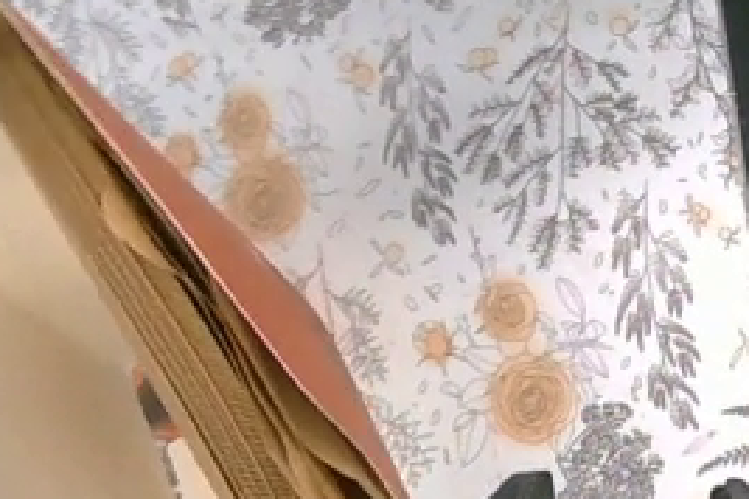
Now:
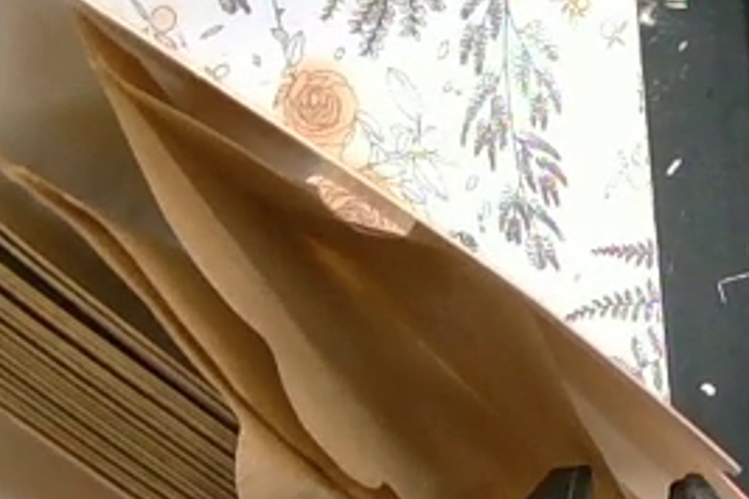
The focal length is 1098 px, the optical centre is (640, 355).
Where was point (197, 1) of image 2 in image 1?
[417, 237]
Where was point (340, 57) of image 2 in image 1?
[522, 272]
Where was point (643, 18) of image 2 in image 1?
out of view
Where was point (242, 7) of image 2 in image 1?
[449, 239]
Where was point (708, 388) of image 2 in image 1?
out of view
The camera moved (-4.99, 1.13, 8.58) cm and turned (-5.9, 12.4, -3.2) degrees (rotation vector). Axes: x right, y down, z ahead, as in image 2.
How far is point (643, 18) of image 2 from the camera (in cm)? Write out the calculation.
Same point in image 1: out of view, so can't triangulate
Depth by eye ≈ 38.8 cm
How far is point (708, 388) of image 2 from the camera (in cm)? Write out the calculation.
Same point in image 1: out of view, so can't triangulate
Depth by eye ≈ 38.4 cm
